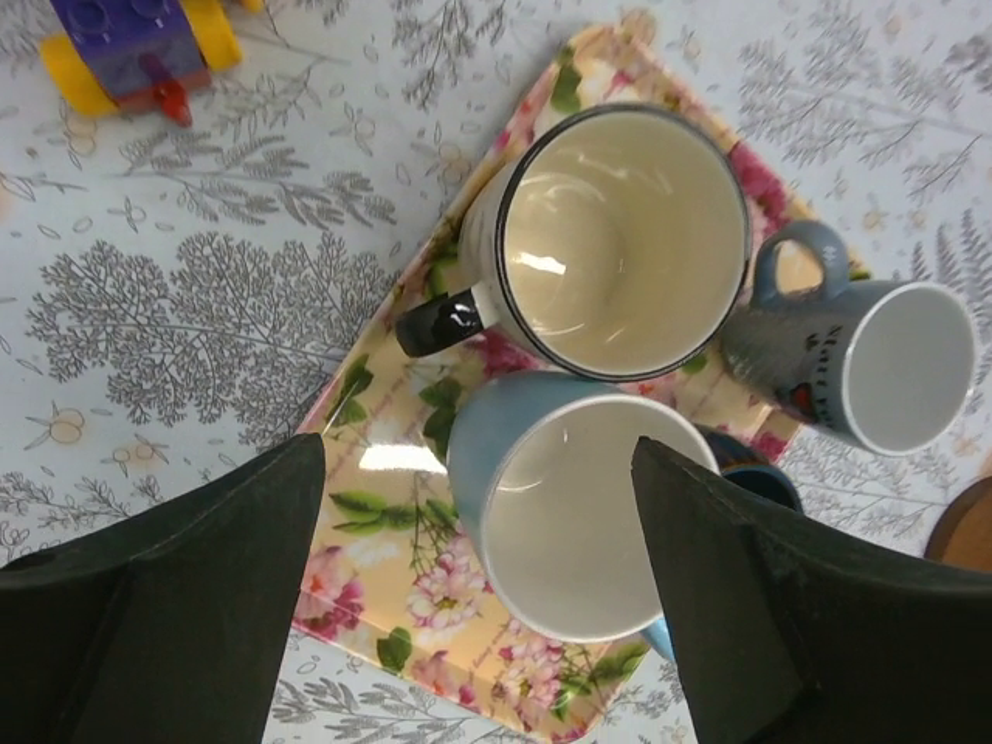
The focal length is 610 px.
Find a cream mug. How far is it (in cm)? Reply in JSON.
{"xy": [605, 247], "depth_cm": 27.7}
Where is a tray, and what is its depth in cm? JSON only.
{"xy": [397, 592], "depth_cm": 29.0}
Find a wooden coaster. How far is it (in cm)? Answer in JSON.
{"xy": [958, 543], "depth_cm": 37.1}
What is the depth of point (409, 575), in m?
0.29
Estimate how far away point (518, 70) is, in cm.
26.5
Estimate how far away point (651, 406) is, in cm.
18.6
